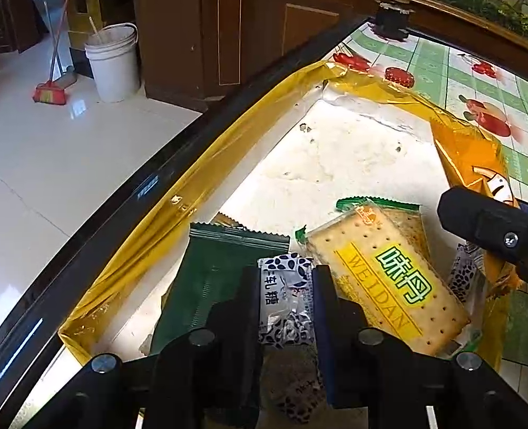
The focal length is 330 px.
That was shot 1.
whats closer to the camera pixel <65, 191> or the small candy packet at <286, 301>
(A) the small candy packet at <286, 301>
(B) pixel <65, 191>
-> A
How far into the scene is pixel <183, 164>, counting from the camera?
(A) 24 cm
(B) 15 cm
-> A
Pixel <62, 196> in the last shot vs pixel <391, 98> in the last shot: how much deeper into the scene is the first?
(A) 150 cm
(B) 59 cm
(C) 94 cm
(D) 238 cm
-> C
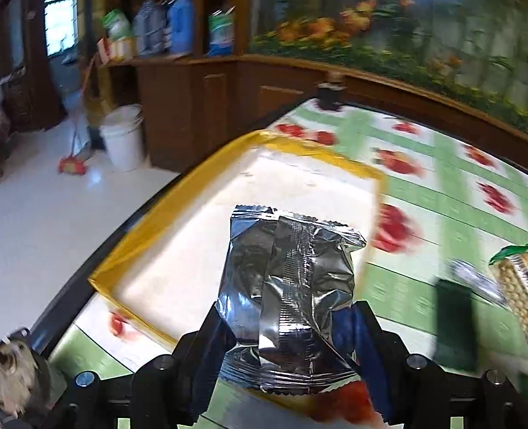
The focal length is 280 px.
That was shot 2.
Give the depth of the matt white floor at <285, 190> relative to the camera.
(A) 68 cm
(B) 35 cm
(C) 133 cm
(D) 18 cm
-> B
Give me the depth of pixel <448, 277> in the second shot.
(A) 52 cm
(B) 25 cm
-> B
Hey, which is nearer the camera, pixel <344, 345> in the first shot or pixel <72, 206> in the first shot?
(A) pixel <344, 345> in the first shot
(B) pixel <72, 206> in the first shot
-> A
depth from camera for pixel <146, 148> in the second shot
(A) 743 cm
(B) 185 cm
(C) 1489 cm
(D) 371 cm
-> B
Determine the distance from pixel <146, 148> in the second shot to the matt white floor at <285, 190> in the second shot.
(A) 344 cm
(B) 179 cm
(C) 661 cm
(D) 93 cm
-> B
